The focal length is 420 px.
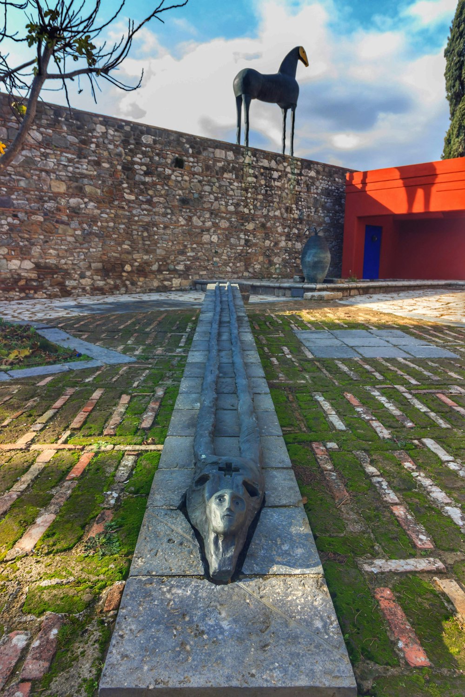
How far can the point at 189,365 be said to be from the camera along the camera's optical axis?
374 cm

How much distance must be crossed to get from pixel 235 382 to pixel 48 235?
25.7 feet

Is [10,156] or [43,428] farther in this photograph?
[10,156]

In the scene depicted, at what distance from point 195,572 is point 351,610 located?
550 millimetres

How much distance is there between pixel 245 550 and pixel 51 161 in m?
9.76

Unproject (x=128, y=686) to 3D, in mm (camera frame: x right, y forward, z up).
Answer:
(-273, 1098, -889)

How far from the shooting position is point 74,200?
9.50 metres

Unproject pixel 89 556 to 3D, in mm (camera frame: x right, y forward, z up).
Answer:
(-555, 1625, -812)

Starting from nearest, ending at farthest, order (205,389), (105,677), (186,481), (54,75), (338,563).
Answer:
(105,677)
(338,563)
(186,481)
(205,389)
(54,75)

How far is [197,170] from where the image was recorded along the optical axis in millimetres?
11484

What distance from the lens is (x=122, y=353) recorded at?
14.8ft

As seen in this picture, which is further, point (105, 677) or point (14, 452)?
point (14, 452)

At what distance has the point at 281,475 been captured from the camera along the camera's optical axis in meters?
2.12

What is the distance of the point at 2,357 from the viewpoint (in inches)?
172

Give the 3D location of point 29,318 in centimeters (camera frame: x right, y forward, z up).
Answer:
(-314, 647, 47)

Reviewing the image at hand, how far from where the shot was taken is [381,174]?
13.8m

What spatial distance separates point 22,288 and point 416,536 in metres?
9.21

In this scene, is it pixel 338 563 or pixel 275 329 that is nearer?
pixel 338 563

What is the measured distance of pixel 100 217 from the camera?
9914mm

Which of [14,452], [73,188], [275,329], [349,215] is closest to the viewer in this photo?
[14,452]

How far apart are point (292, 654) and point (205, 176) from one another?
11942 millimetres

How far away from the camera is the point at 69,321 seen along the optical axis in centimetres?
629

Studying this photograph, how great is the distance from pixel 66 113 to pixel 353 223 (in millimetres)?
9790
